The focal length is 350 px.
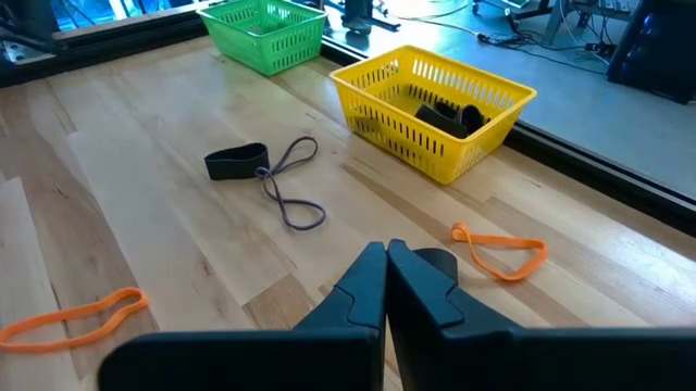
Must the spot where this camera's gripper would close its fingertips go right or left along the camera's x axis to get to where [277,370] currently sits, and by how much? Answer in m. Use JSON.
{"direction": "left", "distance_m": 0.018}

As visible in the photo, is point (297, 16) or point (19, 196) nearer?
point (19, 196)

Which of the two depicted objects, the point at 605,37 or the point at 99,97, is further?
the point at 605,37

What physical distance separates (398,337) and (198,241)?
215 mm

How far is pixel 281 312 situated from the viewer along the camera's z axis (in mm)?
218

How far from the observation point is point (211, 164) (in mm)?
299

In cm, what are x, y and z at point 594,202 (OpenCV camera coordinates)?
(19.4, 0.6, 28.4)

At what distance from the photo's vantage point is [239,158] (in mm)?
312

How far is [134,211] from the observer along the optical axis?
28.2 cm

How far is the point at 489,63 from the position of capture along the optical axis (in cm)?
241.8

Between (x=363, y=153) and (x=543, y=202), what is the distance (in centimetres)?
15.9

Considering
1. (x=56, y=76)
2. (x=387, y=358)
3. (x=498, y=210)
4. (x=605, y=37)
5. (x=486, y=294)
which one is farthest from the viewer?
(x=605, y=37)

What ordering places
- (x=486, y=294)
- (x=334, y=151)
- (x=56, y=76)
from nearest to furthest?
(x=486, y=294) → (x=334, y=151) → (x=56, y=76)

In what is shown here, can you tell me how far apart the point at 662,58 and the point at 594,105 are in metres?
0.510

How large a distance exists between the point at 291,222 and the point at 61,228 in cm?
17.8

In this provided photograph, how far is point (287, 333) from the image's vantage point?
1.39 inches

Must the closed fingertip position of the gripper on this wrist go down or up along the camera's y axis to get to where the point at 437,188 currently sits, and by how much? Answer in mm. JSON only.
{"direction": "up", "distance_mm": 24}

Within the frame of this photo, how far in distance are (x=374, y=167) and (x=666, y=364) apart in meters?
0.287

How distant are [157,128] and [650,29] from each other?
2655mm

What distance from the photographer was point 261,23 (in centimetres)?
54.5

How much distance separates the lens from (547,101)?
202.1 centimetres

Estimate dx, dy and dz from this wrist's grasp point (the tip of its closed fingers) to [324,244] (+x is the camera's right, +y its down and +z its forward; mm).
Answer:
(-32, 17, 147)

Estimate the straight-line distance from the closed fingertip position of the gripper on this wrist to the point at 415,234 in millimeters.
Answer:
158

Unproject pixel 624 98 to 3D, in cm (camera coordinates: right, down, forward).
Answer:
(156.1, -56.2, 202.5)

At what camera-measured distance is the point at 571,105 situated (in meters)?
1.974

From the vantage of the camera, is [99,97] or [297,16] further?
[297,16]

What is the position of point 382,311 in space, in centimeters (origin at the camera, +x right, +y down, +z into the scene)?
(0.5, 2.1, 6.4)
